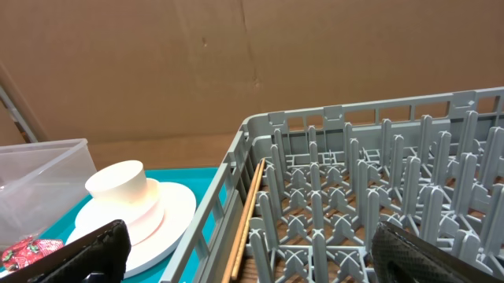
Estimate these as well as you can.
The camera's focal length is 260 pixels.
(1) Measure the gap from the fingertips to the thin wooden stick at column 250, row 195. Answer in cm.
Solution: Approximately 28.2 centimeters.
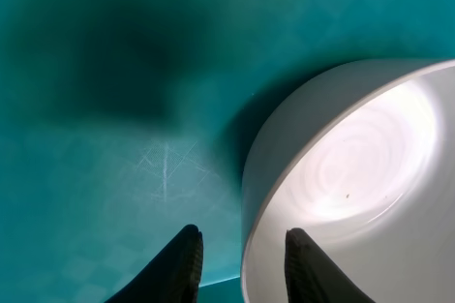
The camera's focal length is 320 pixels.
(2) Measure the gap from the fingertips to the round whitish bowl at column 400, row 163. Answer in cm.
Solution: Approximately 9.3 centimeters.
